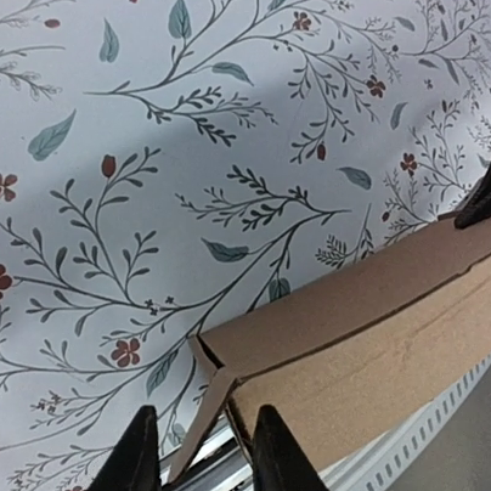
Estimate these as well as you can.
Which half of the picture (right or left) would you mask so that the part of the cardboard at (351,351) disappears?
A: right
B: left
A
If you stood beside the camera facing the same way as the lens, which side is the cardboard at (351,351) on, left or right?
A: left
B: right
B
